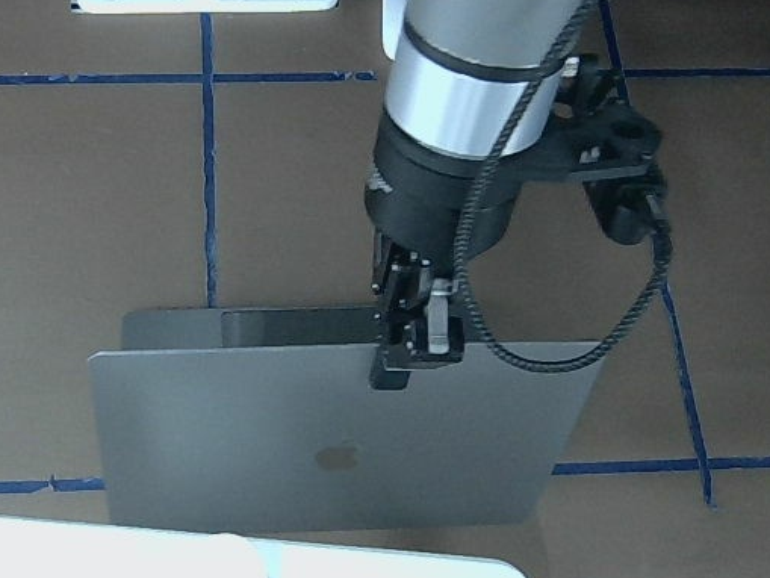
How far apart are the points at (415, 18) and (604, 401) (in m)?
0.522
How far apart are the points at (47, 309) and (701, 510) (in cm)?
56.5
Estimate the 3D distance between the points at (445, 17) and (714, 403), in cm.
57.7
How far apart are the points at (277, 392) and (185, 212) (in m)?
0.356
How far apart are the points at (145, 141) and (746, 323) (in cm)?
56.2
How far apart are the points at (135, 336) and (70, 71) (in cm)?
29.2
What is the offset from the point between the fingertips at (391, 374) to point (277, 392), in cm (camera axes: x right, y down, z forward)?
-6.8, 1.1, -0.3
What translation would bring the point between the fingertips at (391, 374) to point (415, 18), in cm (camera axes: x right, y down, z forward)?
-0.8, -15.3, -18.5
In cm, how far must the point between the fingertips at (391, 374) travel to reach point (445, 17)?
25.1
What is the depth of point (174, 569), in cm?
46.7
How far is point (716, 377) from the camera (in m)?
0.890
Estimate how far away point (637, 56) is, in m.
1.027
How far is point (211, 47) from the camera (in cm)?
101.4
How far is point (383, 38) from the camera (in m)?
1.010
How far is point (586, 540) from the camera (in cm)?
82.7
